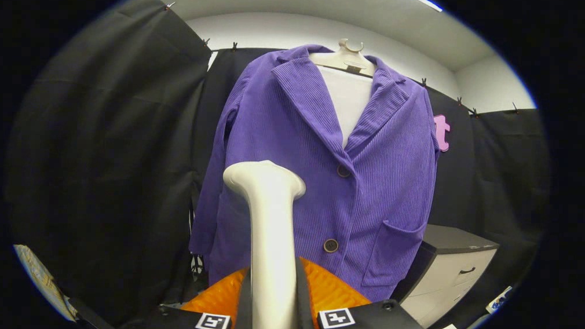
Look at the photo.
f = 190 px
closer to viewer the point at 289,258 vs the purple corduroy jacket at 358,187	The point at 289,258.
3D distance between the purple corduroy jacket at 358,187 and the point at 168,124	0.92 m.
the point at 275,255 to the point at 376,256 straight line	0.23 m.
the point at 376,256 distance from lens	0.25 m.
the point at 137,138 depth (from camera)	0.60 m.
